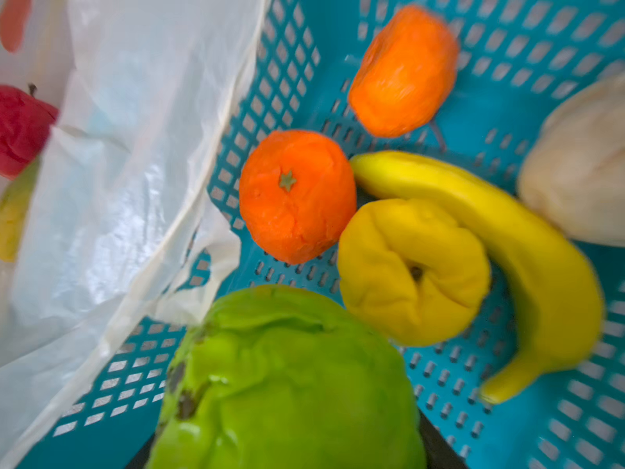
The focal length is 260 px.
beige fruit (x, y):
<612, 162>
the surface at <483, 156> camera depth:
169 millimeters.
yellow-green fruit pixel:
<9, 215>
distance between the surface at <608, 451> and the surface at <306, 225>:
157 millimeters.
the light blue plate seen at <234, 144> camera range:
Not visible.
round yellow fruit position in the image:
<413, 272>
